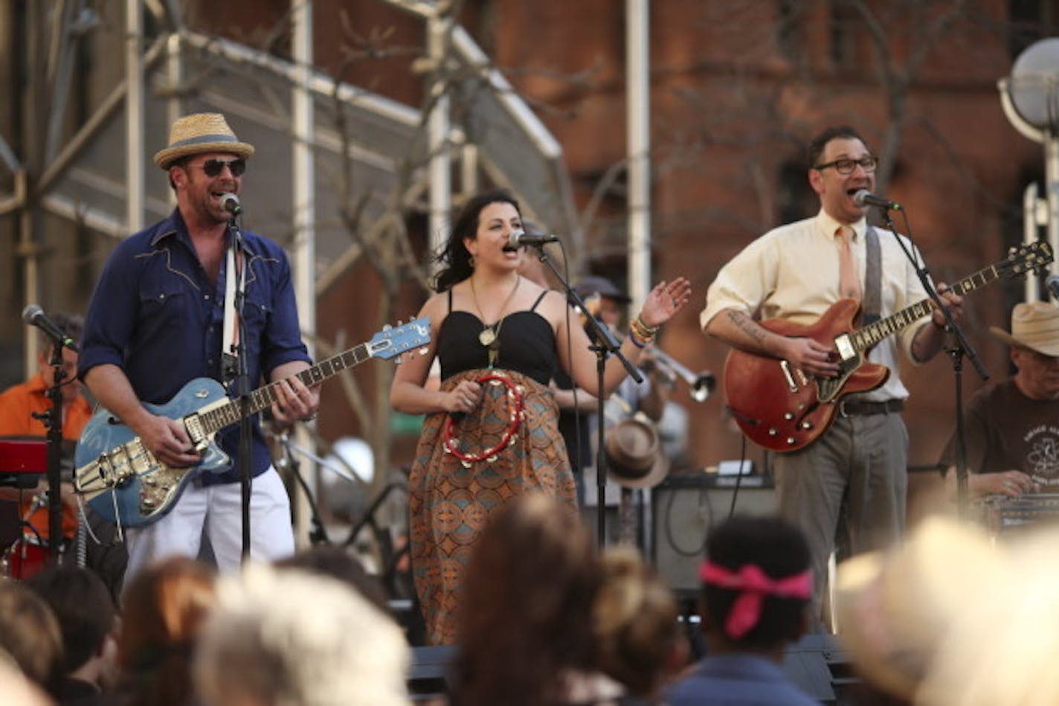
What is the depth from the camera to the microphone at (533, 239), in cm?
1362.0
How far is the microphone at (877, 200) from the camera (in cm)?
1413.2
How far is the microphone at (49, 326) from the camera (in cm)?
1465.8
